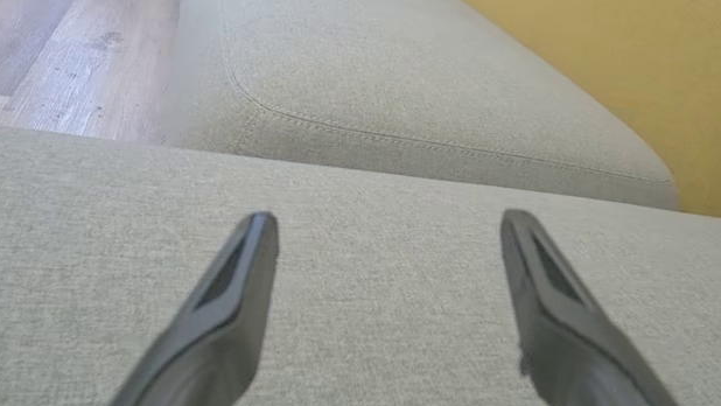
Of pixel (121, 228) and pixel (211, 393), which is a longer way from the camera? The farther one is pixel (121, 228).
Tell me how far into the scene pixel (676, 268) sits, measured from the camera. 0.333 m.
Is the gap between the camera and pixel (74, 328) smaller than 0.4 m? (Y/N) Y
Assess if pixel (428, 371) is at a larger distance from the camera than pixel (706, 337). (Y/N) N
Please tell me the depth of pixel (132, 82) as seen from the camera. Close to 1.189 m.
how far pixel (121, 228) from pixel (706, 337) It's about 0.268 m.
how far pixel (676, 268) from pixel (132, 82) My estimate is 1.119 m.
